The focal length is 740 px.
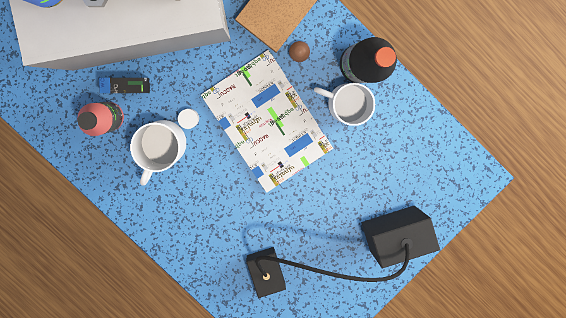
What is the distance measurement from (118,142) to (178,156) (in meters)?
0.17

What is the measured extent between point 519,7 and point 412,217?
1.01m

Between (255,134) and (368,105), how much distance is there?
0.730 ft

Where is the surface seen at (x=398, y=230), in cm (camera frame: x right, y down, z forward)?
(20.4, 12.7, 130.6)

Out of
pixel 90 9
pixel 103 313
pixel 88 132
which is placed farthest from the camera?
pixel 103 313

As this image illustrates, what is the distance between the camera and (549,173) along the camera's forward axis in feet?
7.01

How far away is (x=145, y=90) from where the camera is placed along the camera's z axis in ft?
4.46

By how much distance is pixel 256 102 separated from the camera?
1408 millimetres

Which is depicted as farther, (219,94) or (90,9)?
(219,94)

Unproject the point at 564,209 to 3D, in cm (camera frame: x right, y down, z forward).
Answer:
(82.1, 14.6, 214.9)

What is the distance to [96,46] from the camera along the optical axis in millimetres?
1107

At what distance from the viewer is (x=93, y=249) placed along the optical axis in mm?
2115

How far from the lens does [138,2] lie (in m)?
1.10

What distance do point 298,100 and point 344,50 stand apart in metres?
0.13

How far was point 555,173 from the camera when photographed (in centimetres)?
213.8

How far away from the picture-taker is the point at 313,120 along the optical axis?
4.642 ft

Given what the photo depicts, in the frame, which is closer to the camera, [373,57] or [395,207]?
[373,57]

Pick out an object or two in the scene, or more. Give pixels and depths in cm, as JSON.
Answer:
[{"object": "bottle", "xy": [100, 118], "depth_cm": 126.0}, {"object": "book", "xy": [267, 121], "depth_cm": 141.2}, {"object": "box", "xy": [124, 85], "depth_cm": 132.2}, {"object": "cylinder", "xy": [188, 118], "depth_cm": 138.4}]
